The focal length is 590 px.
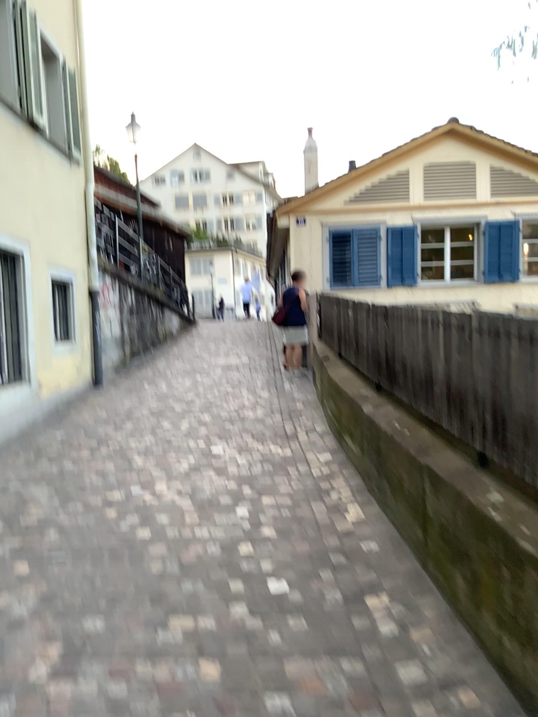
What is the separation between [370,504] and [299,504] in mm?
444

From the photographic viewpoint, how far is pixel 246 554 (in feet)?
10.3

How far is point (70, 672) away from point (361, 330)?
3.08 metres

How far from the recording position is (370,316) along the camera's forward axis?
13.9 feet

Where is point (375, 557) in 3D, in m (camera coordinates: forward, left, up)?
(3.06, -0.56, -1.07)

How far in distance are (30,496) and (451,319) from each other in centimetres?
289

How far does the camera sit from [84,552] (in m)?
3.12

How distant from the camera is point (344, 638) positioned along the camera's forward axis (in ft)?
7.90

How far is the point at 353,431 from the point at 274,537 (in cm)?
130

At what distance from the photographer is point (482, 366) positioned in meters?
2.43

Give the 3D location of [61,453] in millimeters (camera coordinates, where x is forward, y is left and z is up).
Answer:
(4949, 1719, -860)

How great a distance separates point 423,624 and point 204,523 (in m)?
1.46

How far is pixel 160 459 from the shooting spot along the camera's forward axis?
473cm

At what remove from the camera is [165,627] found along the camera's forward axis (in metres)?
2.47

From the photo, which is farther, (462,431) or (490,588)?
(462,431)

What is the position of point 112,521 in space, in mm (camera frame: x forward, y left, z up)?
(3506, 920, -1006)

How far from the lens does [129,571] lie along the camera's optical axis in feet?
9.60

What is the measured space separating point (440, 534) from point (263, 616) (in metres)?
0.84

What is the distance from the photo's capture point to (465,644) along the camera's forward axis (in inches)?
89.9
